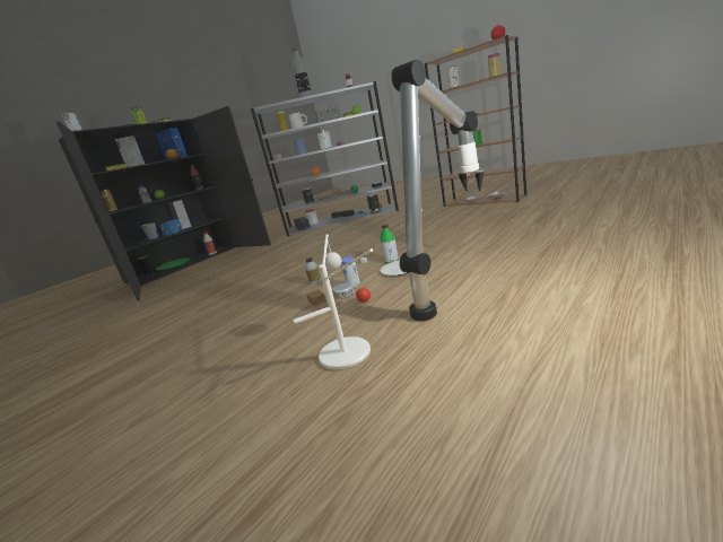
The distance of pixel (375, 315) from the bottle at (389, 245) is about fifty-one centimetres.
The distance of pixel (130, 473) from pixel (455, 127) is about one hundred thirty-four centimetres.
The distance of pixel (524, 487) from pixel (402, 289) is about eighty-nine centimetres.
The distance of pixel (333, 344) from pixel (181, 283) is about one hundred forty-five centimetres.
